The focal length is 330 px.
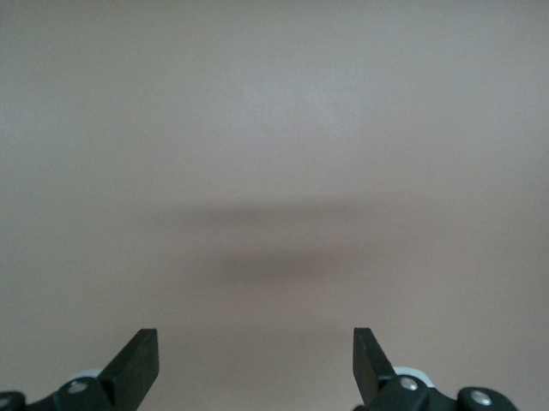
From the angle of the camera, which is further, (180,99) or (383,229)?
(383,229)

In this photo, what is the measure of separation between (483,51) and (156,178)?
1.688ft

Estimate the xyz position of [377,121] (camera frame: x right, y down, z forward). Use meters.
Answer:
(0.148, -0.131, 0.491)

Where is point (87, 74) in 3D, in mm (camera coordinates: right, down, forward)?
(-279, -198, 483)

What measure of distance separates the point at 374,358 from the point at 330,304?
0.437 m

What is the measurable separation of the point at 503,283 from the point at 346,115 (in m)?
0.373

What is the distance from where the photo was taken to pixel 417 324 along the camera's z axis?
54.8cm

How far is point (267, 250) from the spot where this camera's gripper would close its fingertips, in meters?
0.364

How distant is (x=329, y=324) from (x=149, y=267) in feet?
1.012

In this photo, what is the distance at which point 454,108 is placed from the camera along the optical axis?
19.15 inches

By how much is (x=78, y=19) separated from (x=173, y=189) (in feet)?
0.901

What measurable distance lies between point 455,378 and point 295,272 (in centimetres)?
33.6

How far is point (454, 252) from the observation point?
52.5cm

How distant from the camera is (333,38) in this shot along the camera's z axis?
471mm

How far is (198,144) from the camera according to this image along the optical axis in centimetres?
50.0

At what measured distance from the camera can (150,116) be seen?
49.3cm

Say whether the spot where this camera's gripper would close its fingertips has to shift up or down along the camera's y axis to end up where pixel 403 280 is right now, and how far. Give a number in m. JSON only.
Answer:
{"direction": "down", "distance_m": 0.053}

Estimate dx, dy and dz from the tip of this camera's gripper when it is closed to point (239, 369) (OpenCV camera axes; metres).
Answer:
(-0.054, 0.212, 0.401)

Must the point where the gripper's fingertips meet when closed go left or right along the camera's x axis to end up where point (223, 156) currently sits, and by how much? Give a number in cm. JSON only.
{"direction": "left", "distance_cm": 7.1}

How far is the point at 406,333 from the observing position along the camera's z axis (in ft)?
1.806

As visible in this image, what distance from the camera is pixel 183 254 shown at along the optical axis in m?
0.530

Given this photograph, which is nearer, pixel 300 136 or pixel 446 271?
pixel 300 136

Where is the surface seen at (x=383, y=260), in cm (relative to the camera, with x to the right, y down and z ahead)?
(17.0, 8.2, 52.9)

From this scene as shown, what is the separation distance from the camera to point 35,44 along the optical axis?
18.78 inches

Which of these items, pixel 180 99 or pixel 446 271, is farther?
pixel 446 271
